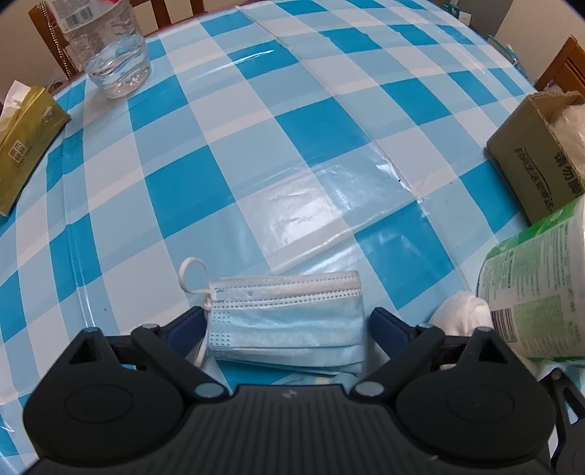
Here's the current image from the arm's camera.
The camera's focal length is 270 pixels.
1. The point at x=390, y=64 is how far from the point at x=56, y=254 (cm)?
roughly 35.8 cm
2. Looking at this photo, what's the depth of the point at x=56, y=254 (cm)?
roughly 16.2 cm
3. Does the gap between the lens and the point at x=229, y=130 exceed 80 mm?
yes
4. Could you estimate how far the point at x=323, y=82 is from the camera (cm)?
roughly 21.0 cm
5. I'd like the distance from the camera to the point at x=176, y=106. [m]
roughly 0.201 m
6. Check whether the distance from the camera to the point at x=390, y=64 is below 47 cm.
yes
